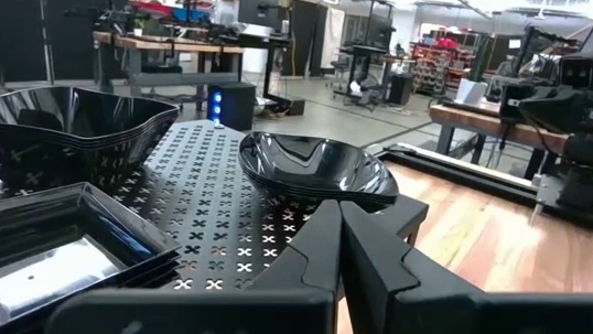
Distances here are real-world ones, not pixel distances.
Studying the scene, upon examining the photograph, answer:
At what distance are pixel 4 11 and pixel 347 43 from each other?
160.86 inches

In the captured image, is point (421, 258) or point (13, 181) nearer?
point (421, 258)

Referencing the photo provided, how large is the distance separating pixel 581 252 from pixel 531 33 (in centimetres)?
268.7

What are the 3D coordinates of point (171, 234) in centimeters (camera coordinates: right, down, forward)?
(-5.6, 3.0, 16.3)

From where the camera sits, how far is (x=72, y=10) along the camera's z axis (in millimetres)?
3441

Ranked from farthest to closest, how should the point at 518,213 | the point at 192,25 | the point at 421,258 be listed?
1. the point at 192,25
2. the point at 518,213
3. the point at 421,258

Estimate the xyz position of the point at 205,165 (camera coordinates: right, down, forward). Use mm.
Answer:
(-61, -1, 243)

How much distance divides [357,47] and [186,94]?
263.1 centimetres

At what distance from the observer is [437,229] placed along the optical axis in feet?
1.702

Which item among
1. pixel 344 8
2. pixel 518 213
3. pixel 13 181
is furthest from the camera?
pixel 344 8

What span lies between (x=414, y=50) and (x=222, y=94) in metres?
3.138

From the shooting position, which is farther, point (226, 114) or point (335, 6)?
point (335, 6)

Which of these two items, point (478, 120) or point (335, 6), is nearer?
point (478, 120)

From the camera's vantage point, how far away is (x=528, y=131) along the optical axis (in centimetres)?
149.2

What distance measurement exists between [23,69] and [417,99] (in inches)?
197.04

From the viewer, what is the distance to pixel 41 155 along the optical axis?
171 millimetres

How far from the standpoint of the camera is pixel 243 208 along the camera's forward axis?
195 mm

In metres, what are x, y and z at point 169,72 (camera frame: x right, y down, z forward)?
(-1.487, -1.113, 4.213)

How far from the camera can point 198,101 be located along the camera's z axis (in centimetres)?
429.8

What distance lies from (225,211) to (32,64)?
13.887 ft

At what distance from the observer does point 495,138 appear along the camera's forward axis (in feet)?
5.184

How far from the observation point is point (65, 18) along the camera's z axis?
355.3 centimetres

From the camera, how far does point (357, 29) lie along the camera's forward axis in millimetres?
5519
